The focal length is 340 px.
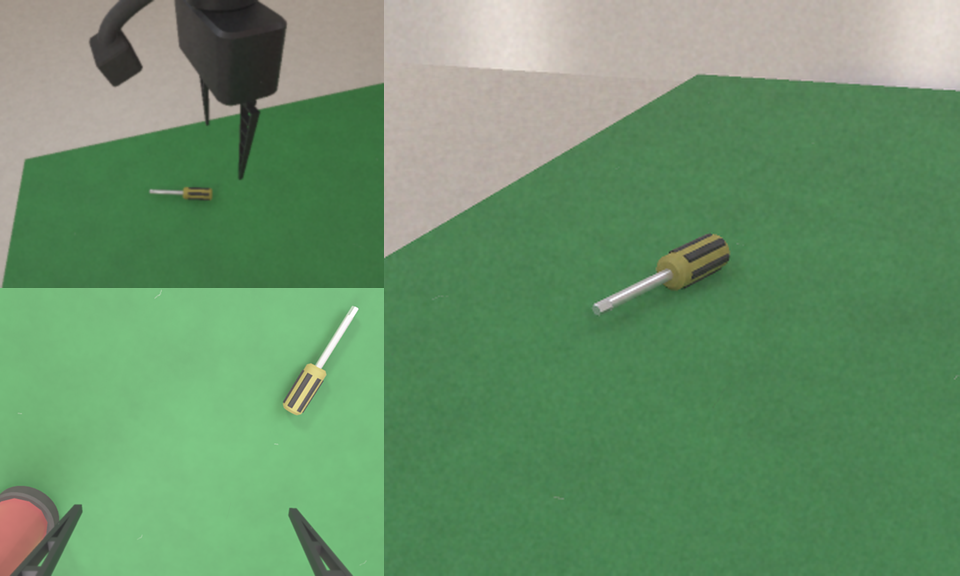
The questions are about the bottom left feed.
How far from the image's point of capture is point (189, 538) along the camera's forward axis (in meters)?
0.478

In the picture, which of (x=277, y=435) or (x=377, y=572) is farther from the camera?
(x=377, y=572)

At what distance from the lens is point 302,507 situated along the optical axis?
0.454m

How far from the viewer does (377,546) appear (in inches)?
18.61

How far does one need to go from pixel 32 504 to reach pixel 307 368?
0.381 m

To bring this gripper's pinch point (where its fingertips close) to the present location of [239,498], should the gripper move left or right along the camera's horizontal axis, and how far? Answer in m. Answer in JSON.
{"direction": "right", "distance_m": 0.067}

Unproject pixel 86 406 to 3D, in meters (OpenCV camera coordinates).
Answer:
(-0.129, -0.030, 0.413)

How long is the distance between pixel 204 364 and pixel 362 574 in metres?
0.384

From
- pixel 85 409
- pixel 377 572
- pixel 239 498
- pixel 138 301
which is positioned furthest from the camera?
pixel 377 572

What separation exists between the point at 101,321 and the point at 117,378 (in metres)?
0.066

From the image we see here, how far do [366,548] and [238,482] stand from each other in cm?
21.0

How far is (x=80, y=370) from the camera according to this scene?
39.7cm

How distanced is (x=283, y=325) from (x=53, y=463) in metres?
0.332

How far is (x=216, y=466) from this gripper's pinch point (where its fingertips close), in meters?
0.287

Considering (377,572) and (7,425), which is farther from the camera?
(377,572)

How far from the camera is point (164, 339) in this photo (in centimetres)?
38.2

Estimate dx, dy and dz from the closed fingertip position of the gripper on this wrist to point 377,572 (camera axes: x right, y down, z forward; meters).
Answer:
(0.272, 0.168, 0.337)

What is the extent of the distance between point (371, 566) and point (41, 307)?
0.552 metres

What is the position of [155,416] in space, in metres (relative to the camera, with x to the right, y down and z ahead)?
(-0.045, -0.019, 0.414)

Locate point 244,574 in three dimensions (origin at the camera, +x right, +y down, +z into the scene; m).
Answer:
(0.078, 0.210, 0.497)

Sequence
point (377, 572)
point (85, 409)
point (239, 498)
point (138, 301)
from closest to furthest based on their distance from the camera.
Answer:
point (138, 301) < point (85, 409) < point (239, 498) < point (377, 572)

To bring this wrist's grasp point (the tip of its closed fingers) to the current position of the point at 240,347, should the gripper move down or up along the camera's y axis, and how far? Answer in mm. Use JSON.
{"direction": "up", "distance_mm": 131}

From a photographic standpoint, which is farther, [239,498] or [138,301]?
[239,498]

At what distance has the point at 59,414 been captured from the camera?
0.417 m

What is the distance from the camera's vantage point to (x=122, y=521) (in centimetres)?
47.0

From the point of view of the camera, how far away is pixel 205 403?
40.7 cm

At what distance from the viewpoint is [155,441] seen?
16.78 inches
